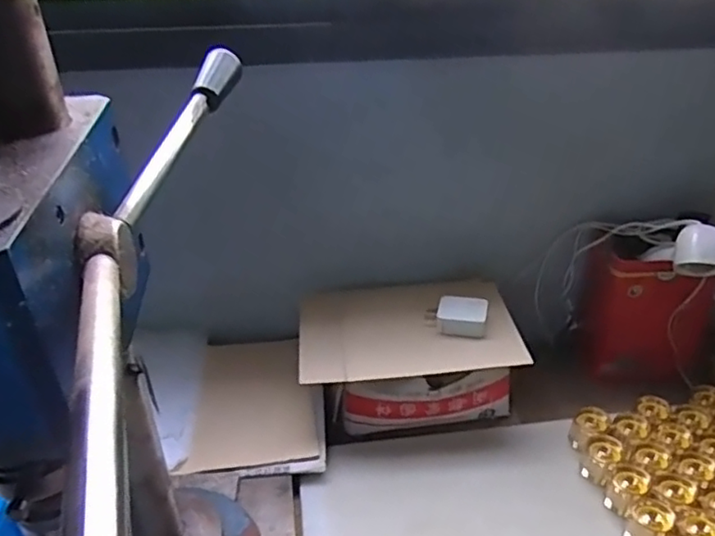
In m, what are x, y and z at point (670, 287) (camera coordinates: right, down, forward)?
(0.360, 0.022, 0.714)

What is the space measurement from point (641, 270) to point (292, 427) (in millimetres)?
449

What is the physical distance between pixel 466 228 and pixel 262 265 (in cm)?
30.8

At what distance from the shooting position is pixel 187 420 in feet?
2.382

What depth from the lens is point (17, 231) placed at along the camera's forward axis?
9.19 inches

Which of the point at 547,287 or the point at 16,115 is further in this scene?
the point at 547,287

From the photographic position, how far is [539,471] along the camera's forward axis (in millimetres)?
684

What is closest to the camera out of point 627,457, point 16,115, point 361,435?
point 16,115

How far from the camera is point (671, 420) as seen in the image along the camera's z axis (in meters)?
0.691

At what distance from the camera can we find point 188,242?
0.708m

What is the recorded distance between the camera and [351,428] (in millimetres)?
734

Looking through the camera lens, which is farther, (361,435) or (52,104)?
(361,435)

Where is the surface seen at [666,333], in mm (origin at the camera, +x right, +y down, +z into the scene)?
(371, 79, 744)

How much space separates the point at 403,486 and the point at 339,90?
48.3 centimetres

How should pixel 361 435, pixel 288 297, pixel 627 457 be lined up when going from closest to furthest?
pixel 627 457 < pixel 361 435 < pixel 288 297

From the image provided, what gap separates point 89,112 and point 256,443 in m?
0.465

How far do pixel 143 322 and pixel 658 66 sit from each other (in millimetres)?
684

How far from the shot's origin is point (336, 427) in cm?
73.3

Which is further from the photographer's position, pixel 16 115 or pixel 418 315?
pixel 418 315

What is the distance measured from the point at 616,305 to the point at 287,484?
0.433 meters

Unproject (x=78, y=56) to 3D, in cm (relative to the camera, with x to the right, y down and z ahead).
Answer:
(-26.2, -19.9, 59.7)

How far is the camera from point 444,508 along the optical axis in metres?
0.653

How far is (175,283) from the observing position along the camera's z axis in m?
0.725
